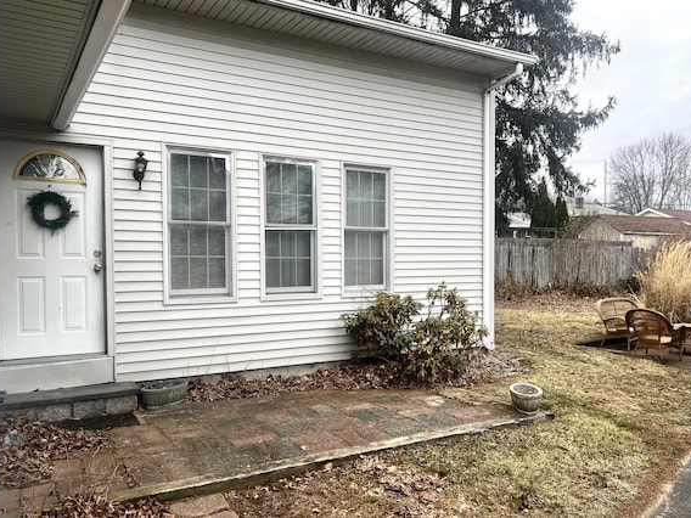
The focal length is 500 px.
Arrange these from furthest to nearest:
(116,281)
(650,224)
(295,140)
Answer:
(650,224) > (295,140) > (116,281)

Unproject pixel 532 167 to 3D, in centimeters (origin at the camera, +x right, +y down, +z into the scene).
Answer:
(549, -270, 1467)

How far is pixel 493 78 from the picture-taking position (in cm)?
689

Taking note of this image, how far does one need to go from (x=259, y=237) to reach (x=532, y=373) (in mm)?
3673

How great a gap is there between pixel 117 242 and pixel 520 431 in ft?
13.1

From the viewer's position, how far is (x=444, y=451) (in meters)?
3.70

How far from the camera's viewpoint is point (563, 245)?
46.4 ft

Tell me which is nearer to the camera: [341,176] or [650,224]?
[341,176]

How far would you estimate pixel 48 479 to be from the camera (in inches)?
121

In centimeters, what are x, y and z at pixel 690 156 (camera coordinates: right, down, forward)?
(2434, -726, 3495)

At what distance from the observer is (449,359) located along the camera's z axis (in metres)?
5.62

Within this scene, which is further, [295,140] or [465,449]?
[295,140]

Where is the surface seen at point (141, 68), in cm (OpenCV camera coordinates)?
(-197, -184, 492)

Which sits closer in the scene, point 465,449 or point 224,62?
point 465,449

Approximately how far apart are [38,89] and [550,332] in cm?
828

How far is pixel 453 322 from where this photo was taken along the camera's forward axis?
5675 millimetres

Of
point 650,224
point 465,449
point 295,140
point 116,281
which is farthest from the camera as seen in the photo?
point 650,224

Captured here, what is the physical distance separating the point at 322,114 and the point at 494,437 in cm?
388

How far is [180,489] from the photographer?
2.96 metres

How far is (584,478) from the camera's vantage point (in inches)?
132

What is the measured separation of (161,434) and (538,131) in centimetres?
1379

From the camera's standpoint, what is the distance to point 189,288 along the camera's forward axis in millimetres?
5216

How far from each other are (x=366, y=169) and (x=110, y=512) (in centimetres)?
454
